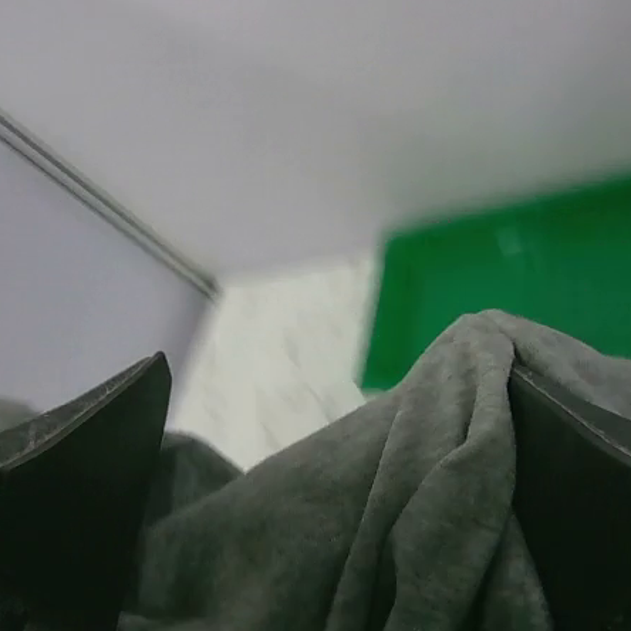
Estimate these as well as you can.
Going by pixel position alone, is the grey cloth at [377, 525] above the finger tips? No.
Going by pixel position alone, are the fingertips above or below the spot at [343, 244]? The fingertips appear below the spot at [343, 244] in the picture.
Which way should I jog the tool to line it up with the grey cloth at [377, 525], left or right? Easy: right.
